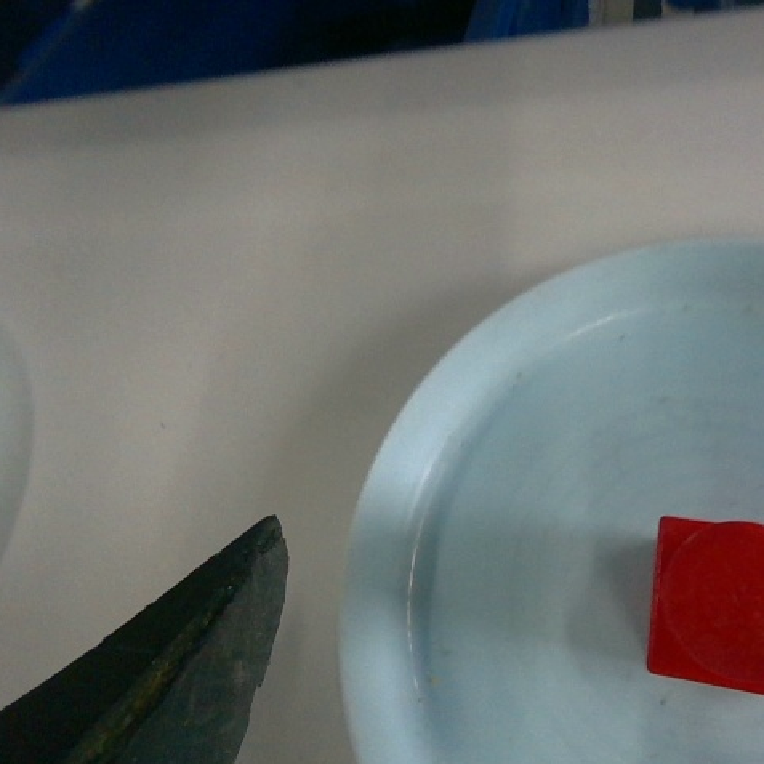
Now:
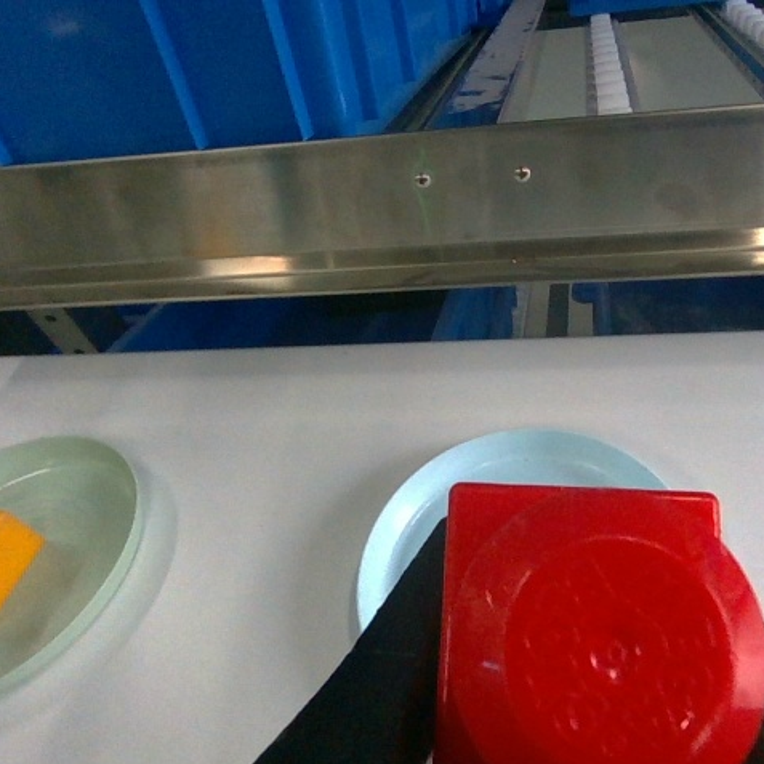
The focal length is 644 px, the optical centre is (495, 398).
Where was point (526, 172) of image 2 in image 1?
out of view
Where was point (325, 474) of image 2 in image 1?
[272, 317]
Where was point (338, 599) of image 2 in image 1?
[302, 570]
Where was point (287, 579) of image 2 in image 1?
[211, 525]
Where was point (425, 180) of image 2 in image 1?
out of view
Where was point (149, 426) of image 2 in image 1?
out of view
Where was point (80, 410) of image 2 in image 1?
out of view
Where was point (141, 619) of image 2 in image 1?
out of view
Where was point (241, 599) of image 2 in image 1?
[136, 564]
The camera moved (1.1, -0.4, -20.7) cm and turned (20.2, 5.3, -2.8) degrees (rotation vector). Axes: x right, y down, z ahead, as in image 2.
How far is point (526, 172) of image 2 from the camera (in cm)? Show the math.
In image 1: out of view, so can't triangulate
Depth by eye: about 36.0 cm
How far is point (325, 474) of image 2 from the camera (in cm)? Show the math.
In image 1: (272, 317)
Lens distortion: small
With the camera's turn undone = (272, 317) rotated by (-20.2, -5.3, 2.8) degrees = (197, 535)
Shift in x = 197 - 325 = -128 px
Pixels from centre = 197 - 495 = -298 px
Depth = (focal length * move right - pixels from centre * move ahead) / shift = (644 * 1.1 - (-298) * (-20.7)) / (-128) = (708.4 - 6168.6) / (-128) = -5460.2 / (-128) = 42.7 cm
